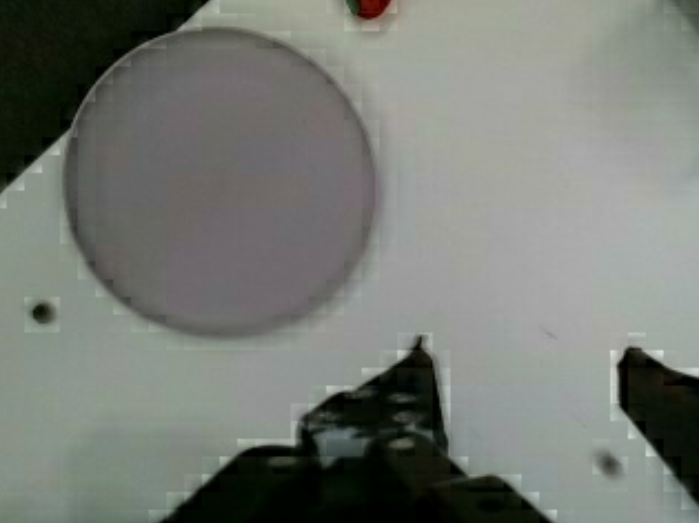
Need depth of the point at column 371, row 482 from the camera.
10.3cm from the camera.
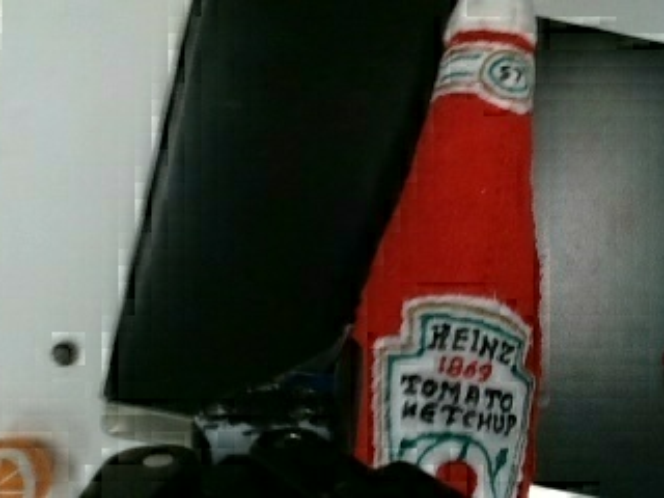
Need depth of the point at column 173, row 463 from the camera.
9.6cm from the camera.
